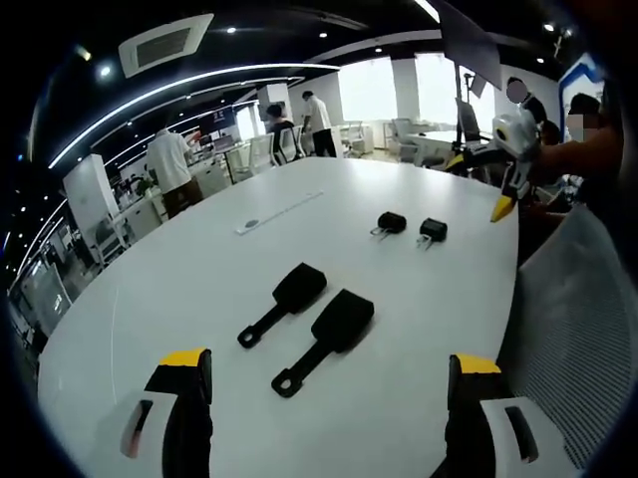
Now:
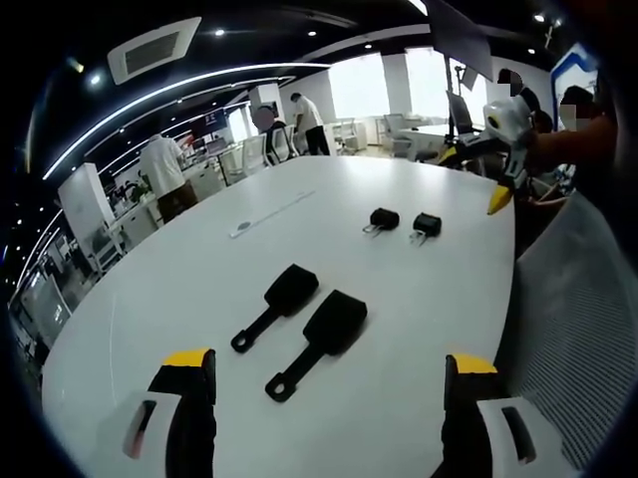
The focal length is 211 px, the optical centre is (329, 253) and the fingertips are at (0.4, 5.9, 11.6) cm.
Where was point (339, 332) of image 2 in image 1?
[346, 330]
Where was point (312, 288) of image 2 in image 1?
[320, 286]
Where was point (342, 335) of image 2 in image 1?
[349, 333]
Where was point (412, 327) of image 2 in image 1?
[417, 328]
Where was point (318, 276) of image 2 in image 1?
[326, 275]
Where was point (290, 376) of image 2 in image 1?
[297, 372]
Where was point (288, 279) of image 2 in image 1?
[297, 277]
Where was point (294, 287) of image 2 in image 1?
[302, 285]
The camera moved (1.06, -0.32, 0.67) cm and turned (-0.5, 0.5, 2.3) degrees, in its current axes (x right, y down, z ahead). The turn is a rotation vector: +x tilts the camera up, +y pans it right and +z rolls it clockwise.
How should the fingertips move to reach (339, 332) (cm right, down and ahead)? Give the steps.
Match in image 1: (346, 330)
Lens distortion: small
Without the rotation = (346, 330) rotated by (0.5, -0.5, -2.3) degrees = (347, 327)
Parallax in x = 347 - 339 = 8 px, too small to triangulate
Depth by eye: about 23.1 cm
Right of the camera: about 1.2 cm
Down from the camera: about 9.1 cm
From the fingertips = (right, down, depth) - fingertips = (1.2, 9.1, 23.1) - (0.4, 5.9, 11.6) = (0.8, 3.2, 11.5) cm
If I closed now, would that point be between the fingertips? no
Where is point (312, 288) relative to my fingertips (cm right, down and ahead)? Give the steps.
Match in image 1: (320, 286)
Lens distortion: small
Without the rotation = (320, 286) rotated by (0.5, -0.5, -2.3) degrees = (319, 284)
Parallax in x = 319 - 312 = 7 px, too small to triangulate
Depth by eye: about 31.0 cm
Right of the camera = (x - centre x) * depth / focal length = (312 - 329) * 31.0 / 211 = -2.5 cm
Down from the camera = (y - centre y) * depth / focal length = (288 - 253) * 31.0 / 211 = 5.1 cm
From the fingertips = (right, down, depth) - fingertips = (-2.5, 5.1, 31.0) - (0.4, 5.9, 11.6) = (-2.9, -0.8, 19.4) cm
If I closed now, would that point be between the fingertips? no
